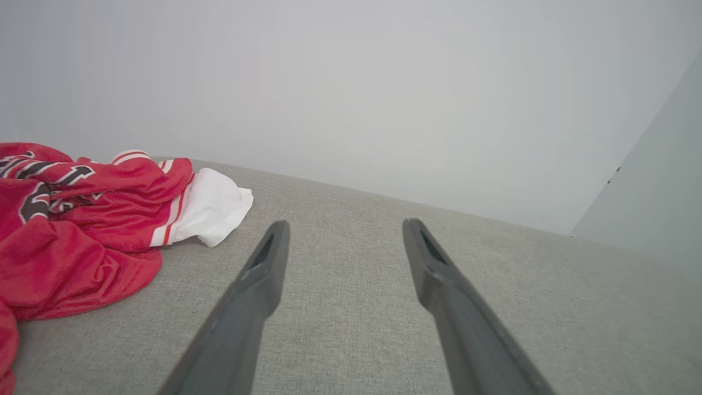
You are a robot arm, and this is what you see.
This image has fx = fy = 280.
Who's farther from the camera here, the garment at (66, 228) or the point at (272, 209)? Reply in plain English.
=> The point at (272, 209) is more distant.
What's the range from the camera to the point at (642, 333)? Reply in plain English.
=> I'd say 30.7 centimeters.
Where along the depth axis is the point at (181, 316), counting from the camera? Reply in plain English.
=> The camera is 22.4 centimeters from the point at (181, 316).
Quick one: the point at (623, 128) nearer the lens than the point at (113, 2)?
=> no
